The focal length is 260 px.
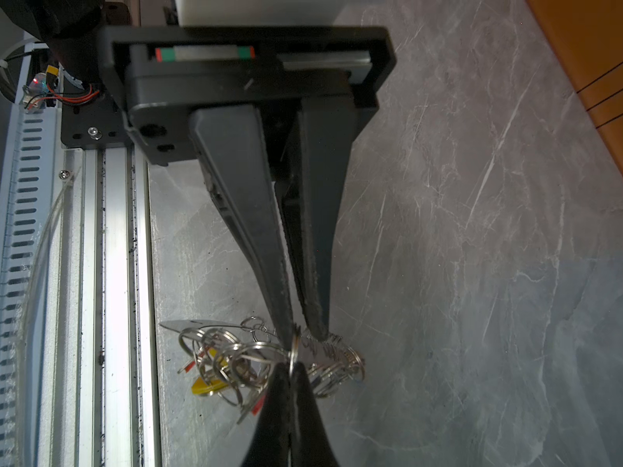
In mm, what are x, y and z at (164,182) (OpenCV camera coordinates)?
(-165, -53, 279)

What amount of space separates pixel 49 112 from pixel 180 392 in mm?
318

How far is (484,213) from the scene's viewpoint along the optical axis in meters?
0.38

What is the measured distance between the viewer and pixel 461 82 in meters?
0.44

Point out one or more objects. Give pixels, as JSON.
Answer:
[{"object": "keys", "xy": [213, 382]}, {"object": "keyring", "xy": [293, 350]}]

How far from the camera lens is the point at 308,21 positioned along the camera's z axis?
9.0 cm

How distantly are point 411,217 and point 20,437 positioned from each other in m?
0.43

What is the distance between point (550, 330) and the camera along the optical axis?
1.153ft

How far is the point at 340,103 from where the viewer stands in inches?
3.51

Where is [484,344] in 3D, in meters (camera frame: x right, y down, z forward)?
(0.198, 0.119, 0.324)

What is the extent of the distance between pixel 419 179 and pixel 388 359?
21.6 cm

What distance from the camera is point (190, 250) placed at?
0.27m

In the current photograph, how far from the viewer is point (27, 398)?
0.673 feet

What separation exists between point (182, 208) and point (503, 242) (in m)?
0.41

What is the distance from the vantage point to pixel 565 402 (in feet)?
1.08

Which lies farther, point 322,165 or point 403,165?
point 403,165

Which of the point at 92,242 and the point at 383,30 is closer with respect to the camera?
the point at 383,30

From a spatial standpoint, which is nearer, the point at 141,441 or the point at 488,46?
the point at 141,441
